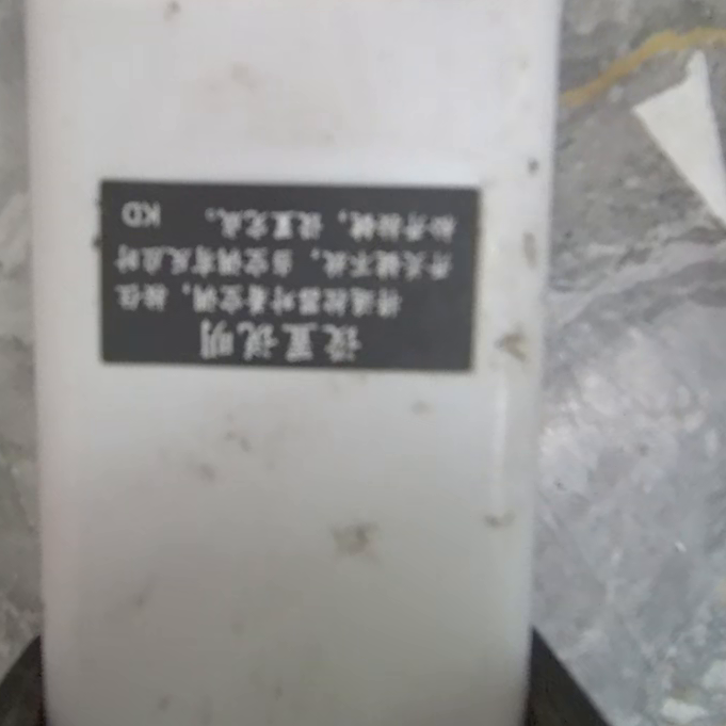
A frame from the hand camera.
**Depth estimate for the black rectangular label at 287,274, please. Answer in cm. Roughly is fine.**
7 cm

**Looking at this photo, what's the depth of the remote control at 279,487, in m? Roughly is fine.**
0.07 m

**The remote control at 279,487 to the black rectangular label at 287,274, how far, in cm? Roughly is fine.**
2 cm

